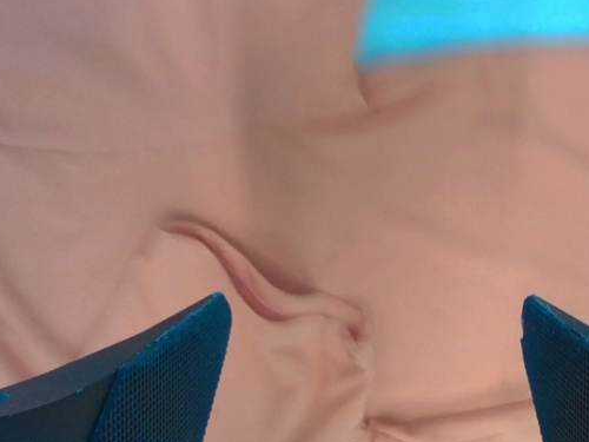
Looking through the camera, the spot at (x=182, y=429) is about 11.7 cm away.
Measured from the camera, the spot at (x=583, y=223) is 29.3 cm away.
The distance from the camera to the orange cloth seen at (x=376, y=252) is 29.3 cm.
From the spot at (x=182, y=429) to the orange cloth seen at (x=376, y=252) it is 19.3 cm.
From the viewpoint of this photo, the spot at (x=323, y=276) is 29.6 cm away.
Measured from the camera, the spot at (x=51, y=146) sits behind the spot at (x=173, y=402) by 16.5 cm.
